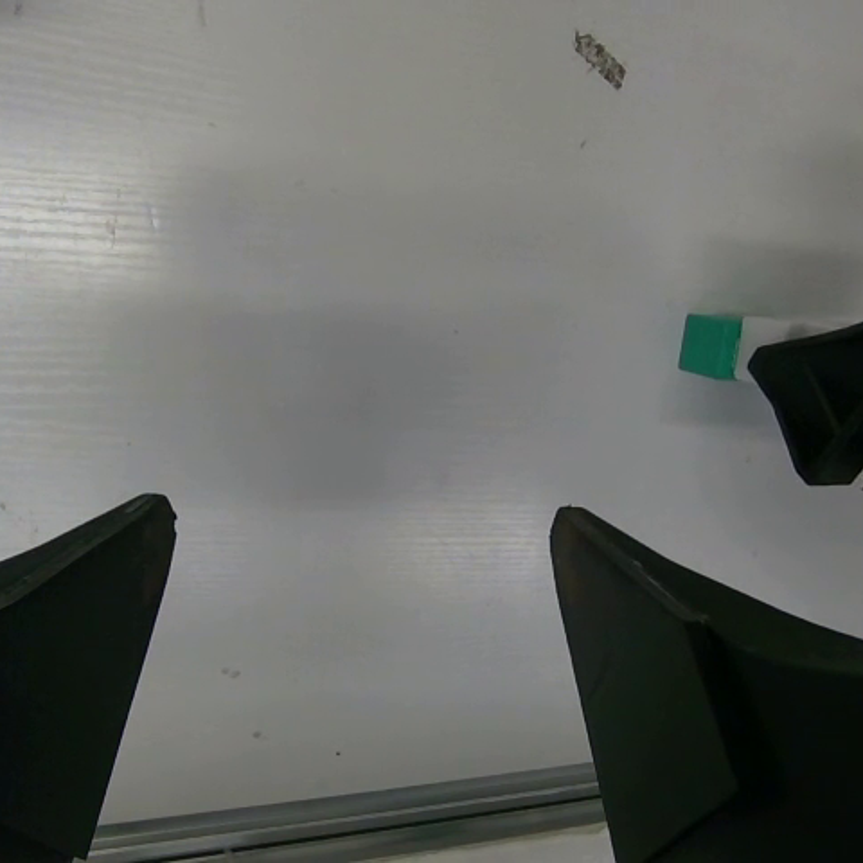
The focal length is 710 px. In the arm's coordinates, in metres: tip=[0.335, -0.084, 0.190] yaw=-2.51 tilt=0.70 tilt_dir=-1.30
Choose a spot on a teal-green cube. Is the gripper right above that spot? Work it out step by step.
Teal-green cube: pixel (712, 337)
Where the gripper would land: (262, 386)
Offset right in the image ≈ 0.221 m
Offset up in the image ≈ 0.021 m
Image right, in the arm's axes = (cos(yaw), sin(yaw)) = (cos(-2.51), sin(-2.51)) = (-0.807, -0.590)
Image up, in the arm's axes = (-sin(yaw), cos(yaw)) = (0.590, -0.807)
Move = offset right × image right + offset up × image up = 0.221 × (-0.807, -0.590) + 0.021 × (0.590, -0.807) = (-0.166, -0.147) m
Target = tip + move = (0.335, -0.084) + (-0.166, -0.147) = (0.169, -0.231) m
Length of the move = √((-0.166)² + (-0.147)²) = 0.222 m
Lined up (within 0.02 m)? 0.222 ≥ 0.02, so no
